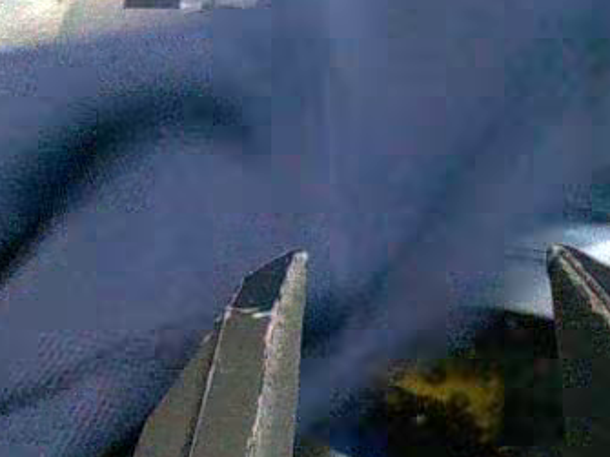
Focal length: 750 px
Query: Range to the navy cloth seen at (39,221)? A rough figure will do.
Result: 12 centimeters or so.
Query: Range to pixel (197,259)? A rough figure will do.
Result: 13 centimeters or so.
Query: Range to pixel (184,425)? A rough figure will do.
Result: 8 centimeters or so.
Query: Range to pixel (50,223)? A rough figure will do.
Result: 13 centimeters or so.
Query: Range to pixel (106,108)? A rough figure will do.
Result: 13 centimeters or so.
